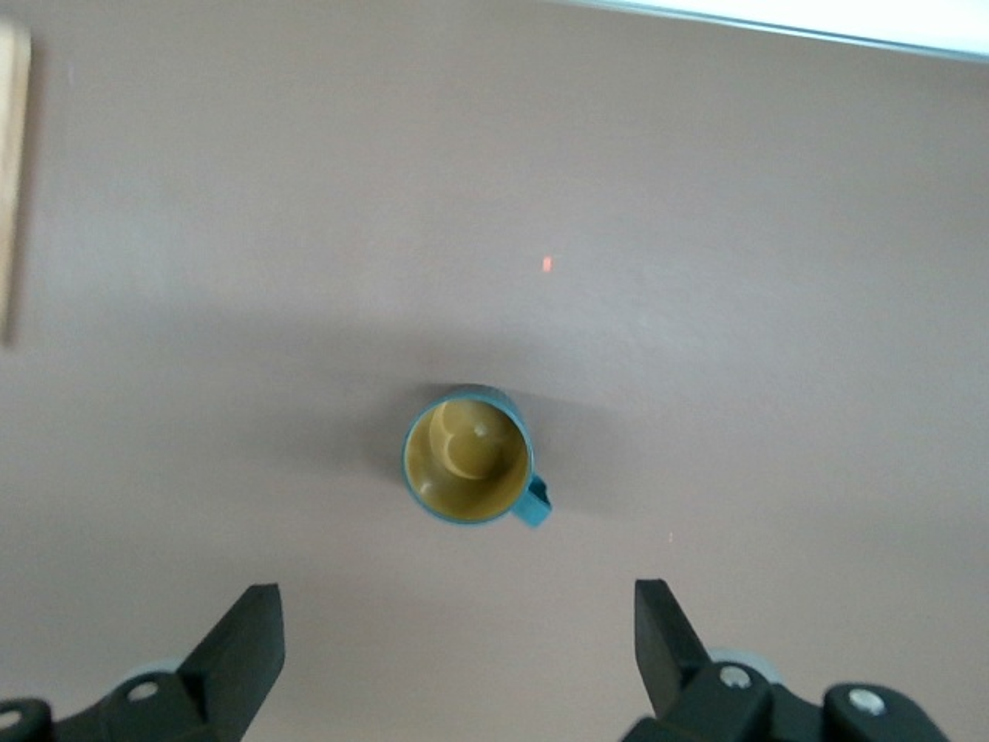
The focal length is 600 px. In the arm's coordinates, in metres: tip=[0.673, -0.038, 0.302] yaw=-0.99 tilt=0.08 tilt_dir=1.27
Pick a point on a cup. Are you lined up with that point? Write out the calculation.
Cup: at (469, 459)
Where the gripper would land: (501, 433)
Error right in the image ~ -0.025 m
Error up in the image ~ -0.021 m
Image right, in the arm's axes = (cos(yaw), sin(yaw)) = (cos(-0.99), sin(-0.99)) = (0.549, -0.836)
Image up, in the arm's axes = (-sin(yaw), cos(yaw)) = (0.836, 0.549)
Move = error right * image right + error up * image up = -0.025 * (0.549, -0.836) + (-0.021) * (0.836, 0.549) = (-0.031, 0.009) m
Target = tip + move = (0.673, -0.038) + (-0.031, 0.009) = (0.642, -0.029) m
Distance to move = sqrt((-0.031)**2 + 0.009**2) = 0.032 m
Lined up (within 0.02 m)? 0.032 >= 0.02, so no
